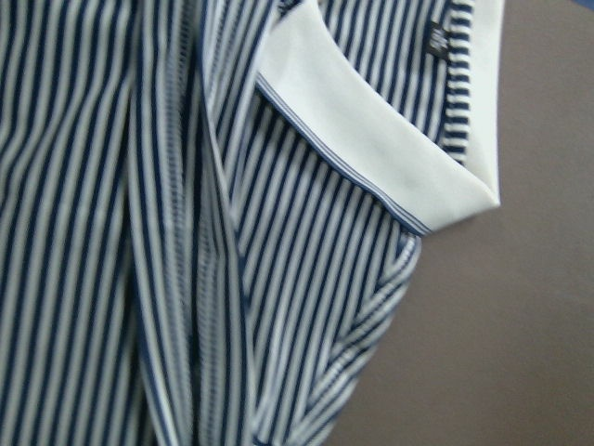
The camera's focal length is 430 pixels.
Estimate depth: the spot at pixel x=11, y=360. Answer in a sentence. The spot at pixel x=11, y=360 sits 16 centimetres from the camera.
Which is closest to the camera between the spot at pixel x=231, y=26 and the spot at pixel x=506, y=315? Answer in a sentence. Out of the spot at pixel x=231, y=26 and the spot at pixel x=506, y=315, closest to the camera is the spot at pixel x=231, y=26.
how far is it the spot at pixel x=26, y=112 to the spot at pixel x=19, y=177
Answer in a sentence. As the crow flies, the spot at pixel x=26, y=112 to the spot at pixel x=19, y=177 is 3 centimetres.
